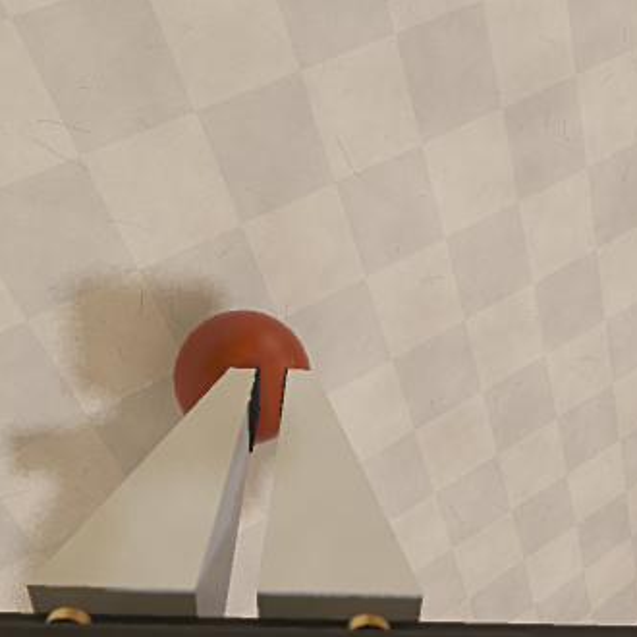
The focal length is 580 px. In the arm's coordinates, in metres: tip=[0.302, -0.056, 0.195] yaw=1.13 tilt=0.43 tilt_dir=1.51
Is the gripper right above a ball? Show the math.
Ball: at (240, 350)
Where the gripper would land: (179, 289)
Error right in the image: about 0.012 m
Error up in the image: about -0.014 m
Image right, in the arm's axes = (cos(yaw), sin(yaw)) = (cos(1.13), sin(1.13)) = (0.427, 0.904)
Image up, in the arm's axes = (-sin(yaw), cos(yaw)) = (-0.904, 0.427)
Move = error right * image right + error up * image up = 0.012 * (0.427, 0.904) + (-0.014) * (-0.904, 0.427) = (0.018, 0.005) m
Goal = tip + move = (0.302, -0.056) + (0.018, 0.005) = (0.320, -0.051) m
Distance to move = sqrt(0.018^2 + 0.005^2) = 0.019 m
Lined up (within 0.02 m)? 0.019 < 0.02, so yes
